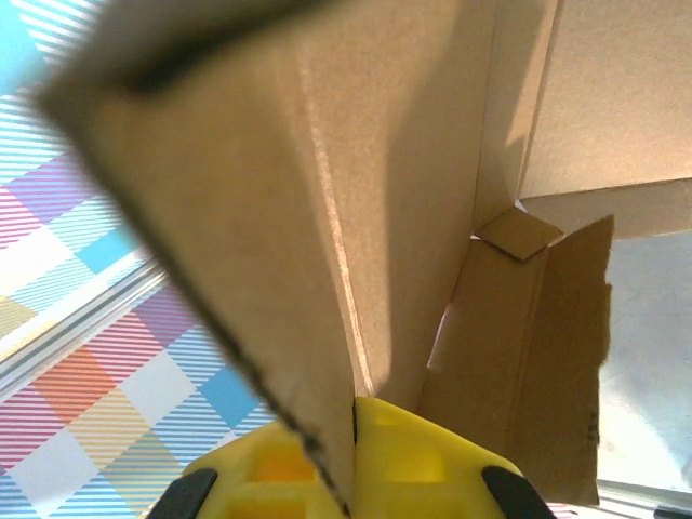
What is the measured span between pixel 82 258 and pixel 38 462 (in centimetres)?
31.4

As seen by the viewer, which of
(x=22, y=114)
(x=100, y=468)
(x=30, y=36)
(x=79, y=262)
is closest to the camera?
(x=30, y=36)

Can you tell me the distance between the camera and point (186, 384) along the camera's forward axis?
0.692 meters

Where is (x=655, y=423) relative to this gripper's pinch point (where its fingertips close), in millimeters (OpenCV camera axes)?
(336, 139, 359)

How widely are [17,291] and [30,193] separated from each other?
0.174 m

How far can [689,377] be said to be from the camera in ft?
1.260

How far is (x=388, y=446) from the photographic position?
0.234ft

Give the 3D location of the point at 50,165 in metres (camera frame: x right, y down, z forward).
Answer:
(-0.285, -0.093, 0.413)

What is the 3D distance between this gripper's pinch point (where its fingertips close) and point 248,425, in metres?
0.658

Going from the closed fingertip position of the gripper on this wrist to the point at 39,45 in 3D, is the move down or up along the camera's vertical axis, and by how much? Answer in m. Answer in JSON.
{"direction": "up", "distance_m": 0.197}

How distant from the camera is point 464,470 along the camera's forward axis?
0.206ft

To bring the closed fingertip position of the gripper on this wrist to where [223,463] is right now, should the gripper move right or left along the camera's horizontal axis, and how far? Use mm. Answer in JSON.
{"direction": "left", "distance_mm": 20}

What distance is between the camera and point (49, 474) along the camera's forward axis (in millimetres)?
614

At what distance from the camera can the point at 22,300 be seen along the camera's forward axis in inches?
21.48

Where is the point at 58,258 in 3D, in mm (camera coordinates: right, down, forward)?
(-358, -3, 534)

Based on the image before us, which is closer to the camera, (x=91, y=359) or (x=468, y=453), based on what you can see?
(x=468, y=453)

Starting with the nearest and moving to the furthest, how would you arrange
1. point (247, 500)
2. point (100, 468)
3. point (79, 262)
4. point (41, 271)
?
point (247, 500) < point (41, 271) < point (79, 262) < point (100, 468)

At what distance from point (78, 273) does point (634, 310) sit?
2.193ft

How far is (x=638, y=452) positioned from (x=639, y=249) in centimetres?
31.0

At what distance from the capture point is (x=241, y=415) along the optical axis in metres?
0.693

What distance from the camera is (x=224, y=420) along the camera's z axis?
685 millimetres

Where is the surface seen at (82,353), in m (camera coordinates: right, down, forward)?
(-0.414, 0.147, 0.675)

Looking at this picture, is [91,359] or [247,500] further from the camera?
[91,359]

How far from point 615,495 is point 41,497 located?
82.1 cm

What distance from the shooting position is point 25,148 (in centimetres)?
37.8

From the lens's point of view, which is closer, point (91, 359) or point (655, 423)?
point (655, 423)

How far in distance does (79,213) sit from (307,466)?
531 mm
